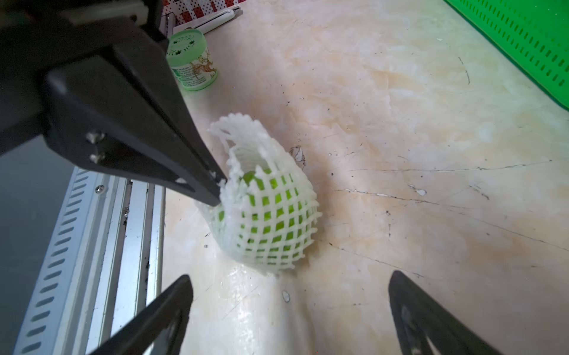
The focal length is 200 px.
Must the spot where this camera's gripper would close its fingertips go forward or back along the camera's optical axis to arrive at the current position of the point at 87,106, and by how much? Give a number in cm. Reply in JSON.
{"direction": "back", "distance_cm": 2.4}

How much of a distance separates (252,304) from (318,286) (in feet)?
0.180

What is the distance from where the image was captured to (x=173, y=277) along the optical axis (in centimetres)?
18.1

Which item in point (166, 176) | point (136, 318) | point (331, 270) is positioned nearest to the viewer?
point (136, 318)

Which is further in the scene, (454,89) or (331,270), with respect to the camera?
(454,89)

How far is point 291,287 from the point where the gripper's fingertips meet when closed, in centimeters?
7.5

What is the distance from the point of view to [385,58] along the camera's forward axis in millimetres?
269

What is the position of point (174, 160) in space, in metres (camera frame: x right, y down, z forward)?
(-0.054, -0.006, 0.095)

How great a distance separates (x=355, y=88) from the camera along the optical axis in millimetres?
253

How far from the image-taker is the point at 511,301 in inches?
5.26

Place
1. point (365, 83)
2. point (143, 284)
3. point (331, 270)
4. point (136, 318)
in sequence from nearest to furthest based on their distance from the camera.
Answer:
point (136, 318)
point (331, 270)
point (143, 284)
point (365, 83)

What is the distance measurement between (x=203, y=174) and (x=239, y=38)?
0.346 m

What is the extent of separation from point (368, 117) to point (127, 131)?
0.726 ft

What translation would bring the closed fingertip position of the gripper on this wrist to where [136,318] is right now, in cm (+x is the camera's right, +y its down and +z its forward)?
(-5.3, -0.4, -2.6)

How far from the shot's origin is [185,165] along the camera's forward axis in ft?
0.328

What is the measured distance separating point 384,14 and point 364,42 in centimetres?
7.7

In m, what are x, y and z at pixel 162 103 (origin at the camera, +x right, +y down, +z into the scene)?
(-0.057, -0.031, 0.092)

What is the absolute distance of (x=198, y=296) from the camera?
0.558 ft

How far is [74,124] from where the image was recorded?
83mm

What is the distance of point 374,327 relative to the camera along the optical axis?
0.140 m

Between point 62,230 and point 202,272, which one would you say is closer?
point 202,272

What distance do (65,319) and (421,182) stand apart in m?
0.339

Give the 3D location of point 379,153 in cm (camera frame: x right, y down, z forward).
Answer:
(9.5, -2.0, 20.4)

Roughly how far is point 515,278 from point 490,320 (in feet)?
0.113

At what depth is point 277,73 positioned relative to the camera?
295 millimetres

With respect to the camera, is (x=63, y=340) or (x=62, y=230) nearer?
(x=63, y=340)

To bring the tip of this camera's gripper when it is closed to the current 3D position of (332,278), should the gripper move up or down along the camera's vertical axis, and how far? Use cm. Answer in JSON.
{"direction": "down", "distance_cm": 2.7}
